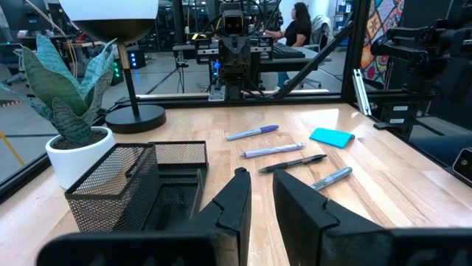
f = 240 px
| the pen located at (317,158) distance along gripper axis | 312 mm |
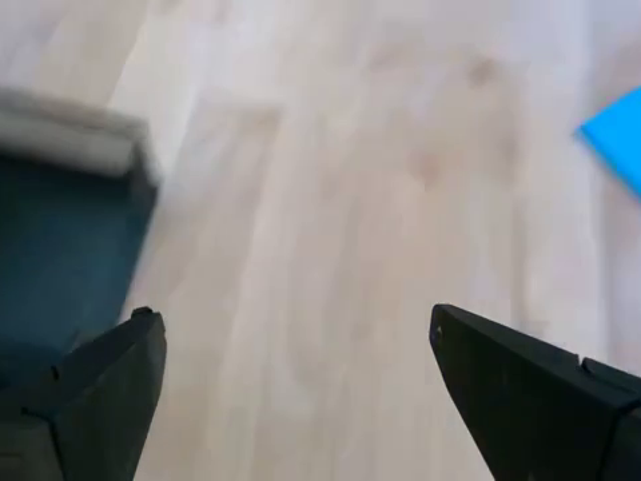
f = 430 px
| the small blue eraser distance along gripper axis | 160 mm |
